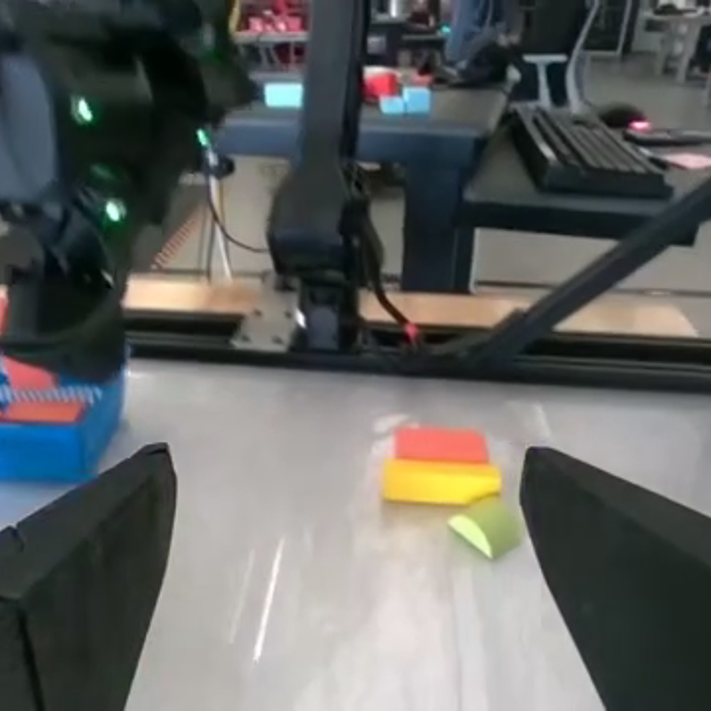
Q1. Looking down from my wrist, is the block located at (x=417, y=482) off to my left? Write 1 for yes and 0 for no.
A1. 0

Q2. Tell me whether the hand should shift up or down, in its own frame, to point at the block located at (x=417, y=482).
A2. Shift down.

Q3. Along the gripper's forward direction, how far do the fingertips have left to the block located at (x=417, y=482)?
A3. Around 28.5cm forward.

